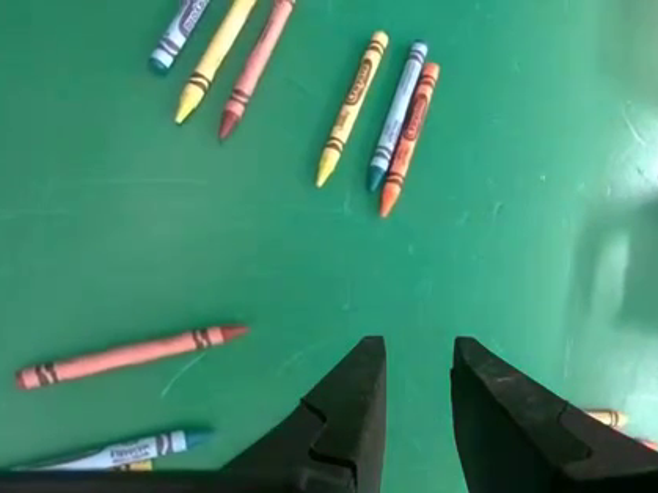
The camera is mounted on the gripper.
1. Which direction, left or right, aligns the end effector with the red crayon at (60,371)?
left
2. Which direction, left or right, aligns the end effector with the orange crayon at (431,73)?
right
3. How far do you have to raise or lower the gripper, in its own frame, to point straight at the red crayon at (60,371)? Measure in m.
0.051 down
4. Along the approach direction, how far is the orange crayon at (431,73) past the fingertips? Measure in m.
0.205
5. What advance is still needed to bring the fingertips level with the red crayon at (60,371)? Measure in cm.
8.1
